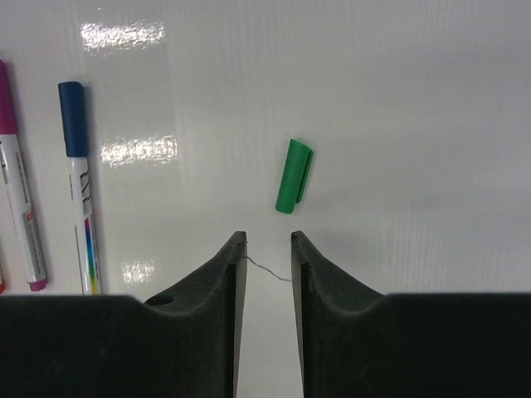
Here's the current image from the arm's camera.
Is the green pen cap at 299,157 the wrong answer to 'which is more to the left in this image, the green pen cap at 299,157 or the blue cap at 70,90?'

yes

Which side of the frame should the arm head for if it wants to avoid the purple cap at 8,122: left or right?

right

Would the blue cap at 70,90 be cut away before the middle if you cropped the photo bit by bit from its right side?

no

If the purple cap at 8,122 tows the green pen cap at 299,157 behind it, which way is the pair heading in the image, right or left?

left

